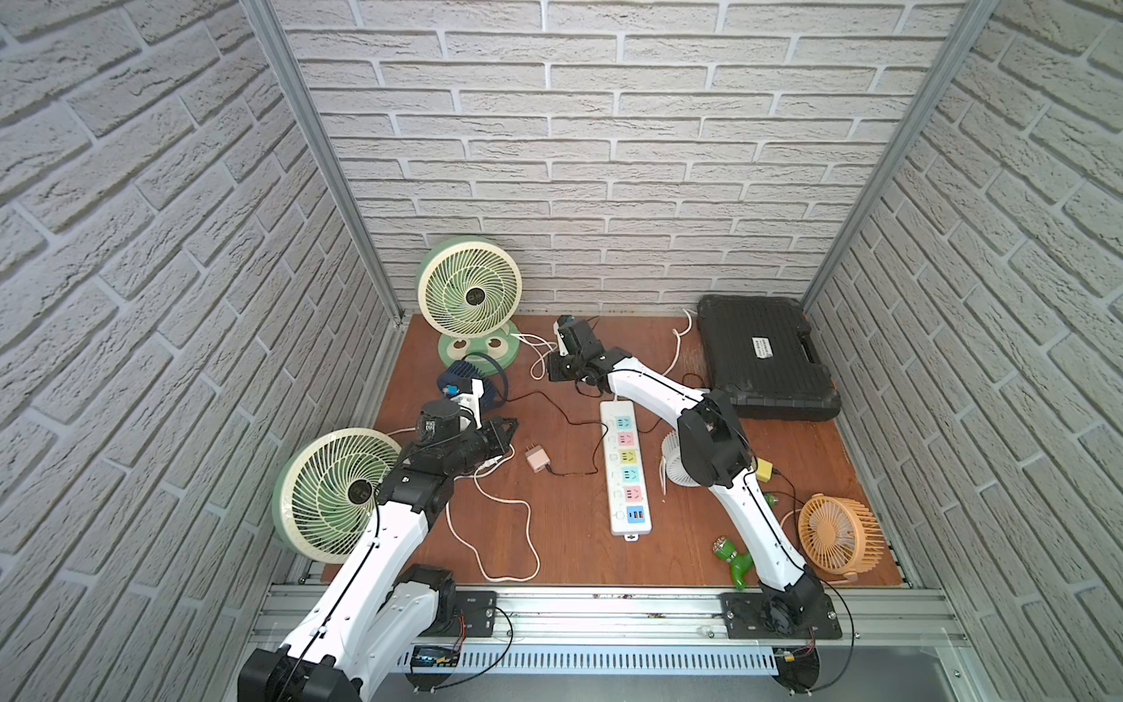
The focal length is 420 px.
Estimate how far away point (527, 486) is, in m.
0.913
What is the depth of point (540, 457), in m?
0.926
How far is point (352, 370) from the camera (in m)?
1.046
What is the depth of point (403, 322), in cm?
124.1
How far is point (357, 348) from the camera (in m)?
1.067
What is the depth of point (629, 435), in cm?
94.9
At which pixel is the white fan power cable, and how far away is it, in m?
(534, 367), 1.107 m
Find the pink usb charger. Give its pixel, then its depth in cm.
(537, 456), 92.7 cm
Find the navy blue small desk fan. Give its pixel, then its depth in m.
(459, 374), 0.936 m
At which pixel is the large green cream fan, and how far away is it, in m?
(324, 492), 0.722 m
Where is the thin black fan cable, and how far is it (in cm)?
(525, 396), 101.4 cm
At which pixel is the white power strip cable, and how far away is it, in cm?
(682, 334), 118.2 cm
